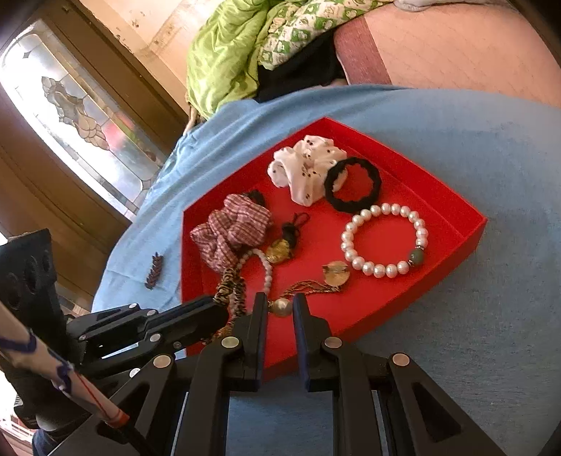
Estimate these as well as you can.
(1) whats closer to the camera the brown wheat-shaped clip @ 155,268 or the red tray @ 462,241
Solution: the red tray
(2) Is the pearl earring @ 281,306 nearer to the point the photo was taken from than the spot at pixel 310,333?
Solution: nope
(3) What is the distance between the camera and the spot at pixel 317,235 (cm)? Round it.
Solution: 20 centimetres
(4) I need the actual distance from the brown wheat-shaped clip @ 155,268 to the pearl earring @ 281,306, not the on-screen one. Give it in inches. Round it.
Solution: 10 inches
